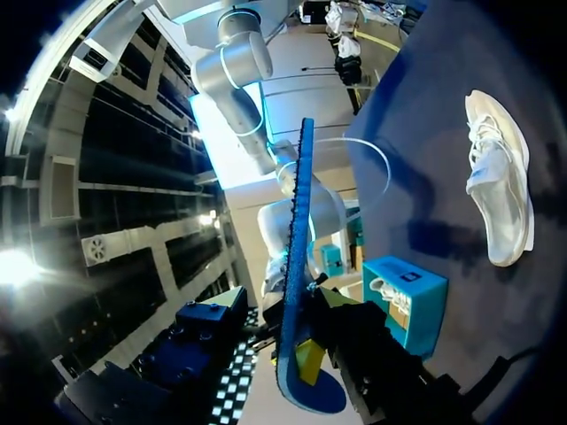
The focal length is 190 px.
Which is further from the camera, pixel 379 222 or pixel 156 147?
pixel 156 147

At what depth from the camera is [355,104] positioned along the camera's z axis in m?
1.967

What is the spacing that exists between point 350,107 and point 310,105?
0.521 m

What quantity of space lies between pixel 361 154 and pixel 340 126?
1.486 m

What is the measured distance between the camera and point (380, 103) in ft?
1.671

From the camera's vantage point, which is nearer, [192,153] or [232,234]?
[192,153]

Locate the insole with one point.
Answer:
[296,266]

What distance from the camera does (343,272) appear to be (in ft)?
6.003

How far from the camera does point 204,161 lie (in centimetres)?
618.7

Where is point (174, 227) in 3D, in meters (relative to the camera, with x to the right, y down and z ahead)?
(-3.008, 0.282, 4.694)

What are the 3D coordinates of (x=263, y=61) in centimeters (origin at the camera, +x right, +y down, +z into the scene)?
(-3.8, -32.9, 29.4)

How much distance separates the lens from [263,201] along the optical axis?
229.5 cm

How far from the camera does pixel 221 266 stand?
248.71 inches

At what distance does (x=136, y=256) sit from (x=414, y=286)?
474.8cm

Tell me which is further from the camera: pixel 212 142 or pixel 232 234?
pixel 232 234

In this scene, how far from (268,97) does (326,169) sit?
1161mm

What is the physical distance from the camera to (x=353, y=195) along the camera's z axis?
2226 millimetres

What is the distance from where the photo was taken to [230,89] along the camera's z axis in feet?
1.151
